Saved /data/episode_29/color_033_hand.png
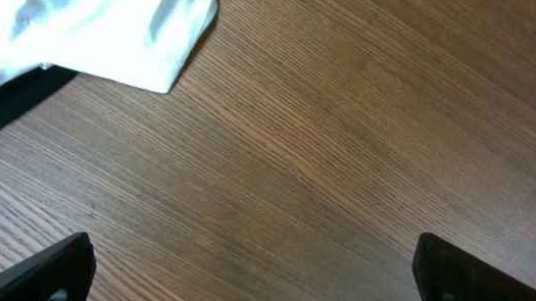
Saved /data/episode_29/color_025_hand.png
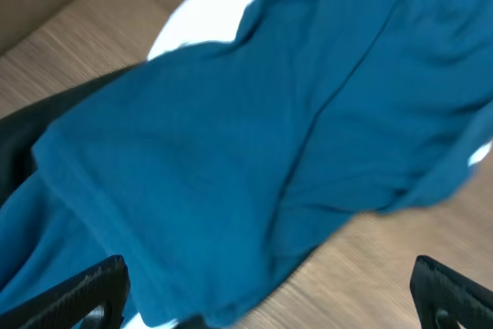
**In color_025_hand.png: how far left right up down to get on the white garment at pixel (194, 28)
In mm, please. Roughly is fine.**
Left: 62 millimetres and up: 66 millimetres.

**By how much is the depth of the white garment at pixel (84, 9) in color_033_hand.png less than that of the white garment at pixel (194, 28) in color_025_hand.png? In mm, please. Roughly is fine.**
43 millimetres.

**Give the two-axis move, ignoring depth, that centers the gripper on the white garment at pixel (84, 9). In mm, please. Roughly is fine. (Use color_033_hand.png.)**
Left: 100 millimetres and up: 52 millimetres.

